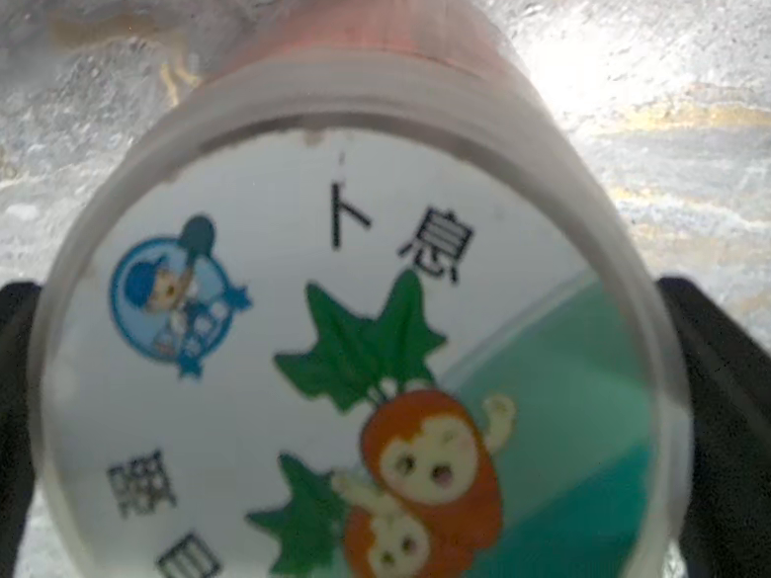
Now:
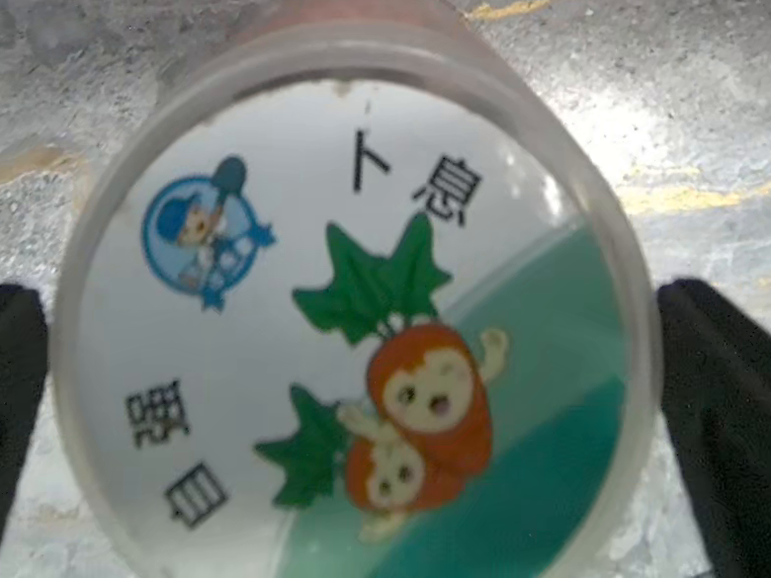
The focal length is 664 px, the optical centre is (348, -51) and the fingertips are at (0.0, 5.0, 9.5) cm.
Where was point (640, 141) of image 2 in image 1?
[704, 61]
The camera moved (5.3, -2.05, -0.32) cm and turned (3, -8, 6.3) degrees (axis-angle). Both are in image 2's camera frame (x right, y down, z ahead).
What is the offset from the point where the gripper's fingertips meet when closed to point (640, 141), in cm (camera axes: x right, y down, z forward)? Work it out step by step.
Match in image 1: (704, 61)
Lens distortion: small
Corrected for the turn = (704, 61) rotated by (-3, 8, -6.3) degrees = (852, 60)
Shift in x = 852 - 640 = 212 px
Pixels from centre = 852 - 348 = 504 px
Depth = (focal length * move right - pixels from centre * move ahead) / shift = (664 * 5.3 - 504 * (-0.32)) / 212 = (3519.2 - (-161.28)) / 212 = 3680.48 / 212 = 17.4 cm
Right of the camera ≈ 7.7 cm
Down from the camera ≈ 4.7 cm
From the fingertips = (right, down, depth) - fingertips = (7.7, 4.7, 17.4) - (0.0, 5.0, 9.5) = (7.7, -0.3, 7.9) cm
Between the fingers? no
